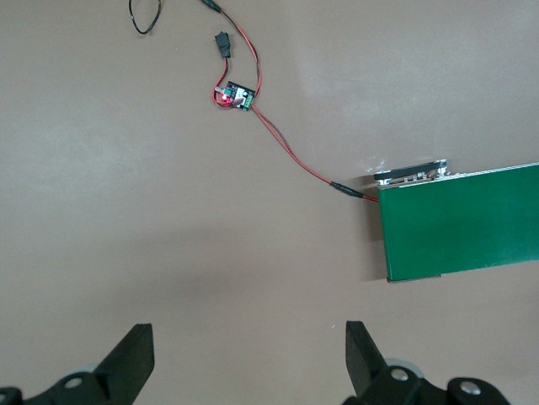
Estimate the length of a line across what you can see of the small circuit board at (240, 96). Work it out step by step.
True size ≈ 5.1 cm
Opposite edges: (224, 90), (252, 101)
Size in the image = √((252 − 224)² + (101 − 90)²) = 30 px
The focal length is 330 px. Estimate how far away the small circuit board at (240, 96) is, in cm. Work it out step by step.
Depth = focal length × true size ÷ size in the image = 330 × 5.1 ÷ 30 = 56.1 cm
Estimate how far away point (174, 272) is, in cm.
60.8
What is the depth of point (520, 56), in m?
0.524
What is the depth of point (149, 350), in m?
0.146
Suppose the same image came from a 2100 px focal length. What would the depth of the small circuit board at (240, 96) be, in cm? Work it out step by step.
Depth = focal length × true size ÷ size in the image = 2100 × 5.1 ÷ 30 = 357.0 cm
